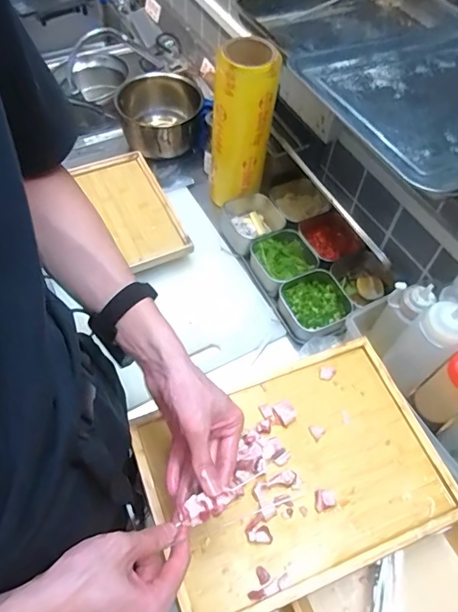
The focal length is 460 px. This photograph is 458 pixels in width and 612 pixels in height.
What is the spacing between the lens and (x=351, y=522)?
567 millimetres

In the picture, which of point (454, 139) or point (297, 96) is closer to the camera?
point (454, 139)

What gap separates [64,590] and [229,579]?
0.796 ft

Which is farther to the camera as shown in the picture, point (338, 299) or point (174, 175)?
point (174, 175)

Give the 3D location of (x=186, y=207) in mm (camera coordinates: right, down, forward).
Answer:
(-88, -202, 948)

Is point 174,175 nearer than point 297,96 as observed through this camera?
No

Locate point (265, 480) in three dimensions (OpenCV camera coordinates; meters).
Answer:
(0.044, 0.215, 0.572)

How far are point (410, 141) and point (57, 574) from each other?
0.636m

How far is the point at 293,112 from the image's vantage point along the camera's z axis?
0.923m

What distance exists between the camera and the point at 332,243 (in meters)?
0.894

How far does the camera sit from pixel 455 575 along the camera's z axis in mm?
595

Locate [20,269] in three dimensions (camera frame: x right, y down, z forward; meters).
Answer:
(-0.148, -0.026, 0.321)

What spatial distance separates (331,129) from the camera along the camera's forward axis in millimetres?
840

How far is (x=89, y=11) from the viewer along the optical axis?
139.5cm

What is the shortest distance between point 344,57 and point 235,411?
1.889 ft

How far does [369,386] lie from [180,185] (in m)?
0.574

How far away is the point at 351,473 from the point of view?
595 millimetres

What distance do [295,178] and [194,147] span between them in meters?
0.243

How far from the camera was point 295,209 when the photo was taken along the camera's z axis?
96.0 cm

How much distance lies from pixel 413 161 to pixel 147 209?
47.0 cm

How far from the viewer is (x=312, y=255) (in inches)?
33.44

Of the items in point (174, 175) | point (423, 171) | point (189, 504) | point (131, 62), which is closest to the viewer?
point (189, 504)

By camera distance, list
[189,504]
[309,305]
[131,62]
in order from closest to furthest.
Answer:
[189,504]
[309,305]
[131,62]
